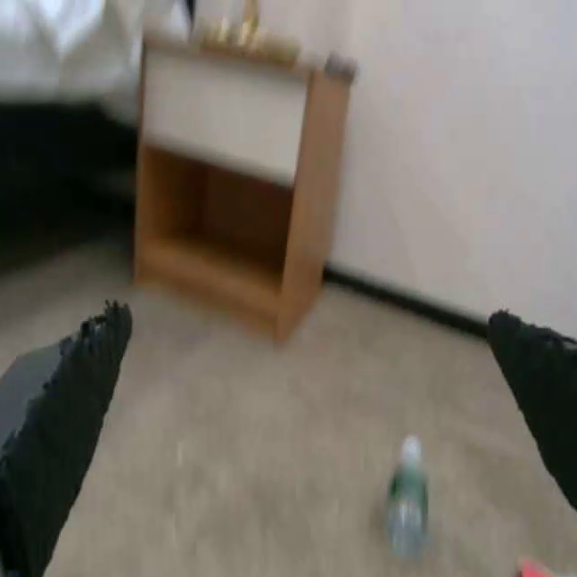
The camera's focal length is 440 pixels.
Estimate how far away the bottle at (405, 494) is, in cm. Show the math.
Physical size ≈ 5.6 cm
Edge pixels: (387, 494), (428, 496)
Size in pixels = sqrt((428 - 387)^2 + (496 - 494)^2) = 41 px
Distance from the camera = focal length * physical size / size in pixels = 440 * 5.6 / 41 = 60.1 cm
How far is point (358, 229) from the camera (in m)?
1.230
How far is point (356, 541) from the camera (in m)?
0.599
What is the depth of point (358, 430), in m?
0.789
